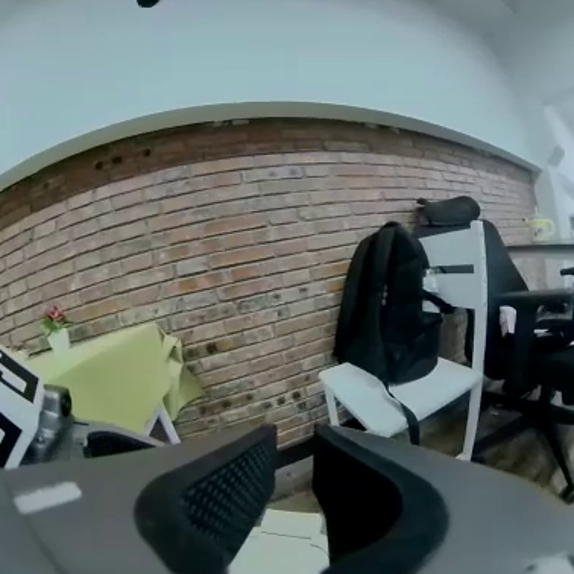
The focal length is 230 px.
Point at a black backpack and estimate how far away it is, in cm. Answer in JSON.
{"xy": [386, 336], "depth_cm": 67.3}
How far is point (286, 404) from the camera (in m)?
0.905
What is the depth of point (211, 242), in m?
0.752
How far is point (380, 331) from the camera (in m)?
0.674
